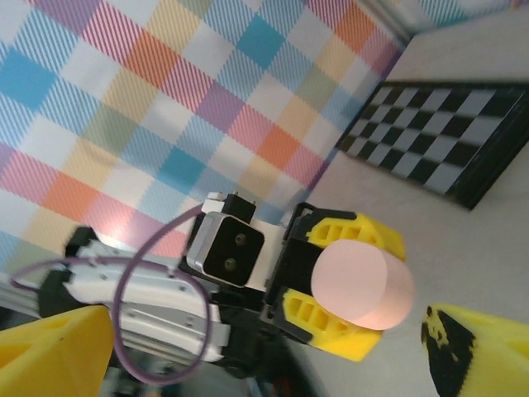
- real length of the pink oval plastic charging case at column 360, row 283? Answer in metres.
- 0.056 metres
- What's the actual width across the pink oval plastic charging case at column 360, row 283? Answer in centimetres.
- 3.9 centimetres
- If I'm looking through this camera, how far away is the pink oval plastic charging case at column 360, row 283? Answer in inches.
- 6.2 inches
